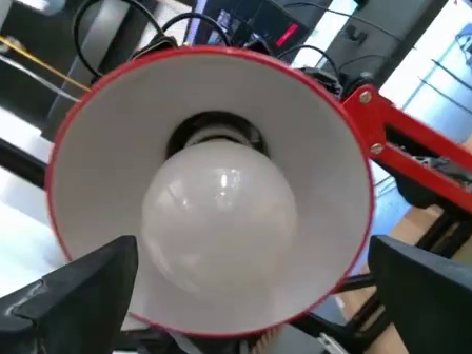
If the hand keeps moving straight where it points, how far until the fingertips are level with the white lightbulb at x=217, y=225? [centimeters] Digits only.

1.7

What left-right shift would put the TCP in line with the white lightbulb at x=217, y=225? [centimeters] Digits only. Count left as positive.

1.3

